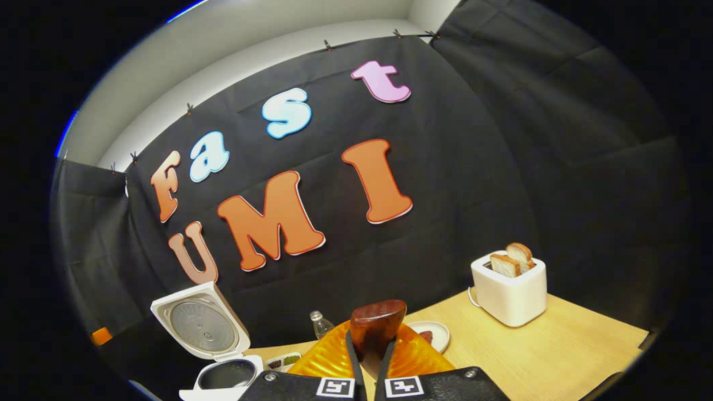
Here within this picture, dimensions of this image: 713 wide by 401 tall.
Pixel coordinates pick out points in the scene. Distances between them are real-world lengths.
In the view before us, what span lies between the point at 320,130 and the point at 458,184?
50.9cm

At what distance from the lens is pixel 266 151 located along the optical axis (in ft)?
2.318

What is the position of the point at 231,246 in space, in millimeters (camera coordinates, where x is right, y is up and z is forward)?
(-467, -180, 689)

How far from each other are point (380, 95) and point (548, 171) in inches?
26.21

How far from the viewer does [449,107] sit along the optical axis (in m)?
0.688

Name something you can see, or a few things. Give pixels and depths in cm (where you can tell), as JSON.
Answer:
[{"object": "small plate", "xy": [438, 337], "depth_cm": 41.7}, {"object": "clear bottle", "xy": [320, 325]}, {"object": "table", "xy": [561, 366]}, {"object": "white toaster", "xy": [511, 291], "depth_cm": 31.4}, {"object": "spoon", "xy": [375, 322], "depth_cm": 8.8}, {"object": "open cooker", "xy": [220, 379]}]

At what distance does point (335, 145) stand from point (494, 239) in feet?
2.185

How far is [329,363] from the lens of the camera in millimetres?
71

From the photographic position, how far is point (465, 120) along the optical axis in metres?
0.681

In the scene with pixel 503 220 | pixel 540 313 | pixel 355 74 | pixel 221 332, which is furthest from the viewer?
pixel 355 74

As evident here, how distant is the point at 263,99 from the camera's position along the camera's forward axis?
2.399 ft

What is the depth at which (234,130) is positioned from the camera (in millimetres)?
726

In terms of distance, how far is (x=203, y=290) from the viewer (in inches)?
13.80

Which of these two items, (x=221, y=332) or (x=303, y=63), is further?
(x=303, y=63)

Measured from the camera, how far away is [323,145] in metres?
0.698

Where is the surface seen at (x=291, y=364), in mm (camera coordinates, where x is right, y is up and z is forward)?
(-221, -584, 478)

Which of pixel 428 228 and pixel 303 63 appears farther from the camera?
pixel 303 63

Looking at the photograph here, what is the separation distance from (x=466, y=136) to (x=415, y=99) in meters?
0.240
